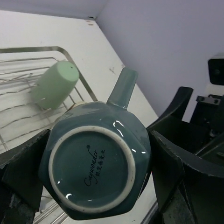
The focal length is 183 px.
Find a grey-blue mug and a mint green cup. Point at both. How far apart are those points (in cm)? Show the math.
Grey-blue mug: at (95, 162), depth ≈ 10.1 cm
Mint green cup: at (54, 83), depth ≈ 36.6 cm
Difference across the image ≈ 13.5 cm
Depth difference = 36.6 − 10.1 = 26.5 cm
Total distance = √(difference across the image² + depth difference²) = √(13.5² + 26.5²) = 29.7 cm
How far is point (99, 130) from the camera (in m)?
0.097
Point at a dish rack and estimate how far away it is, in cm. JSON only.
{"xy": [3, 50], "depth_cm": 33.2}
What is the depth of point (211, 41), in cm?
61.4
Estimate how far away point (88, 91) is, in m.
0.425
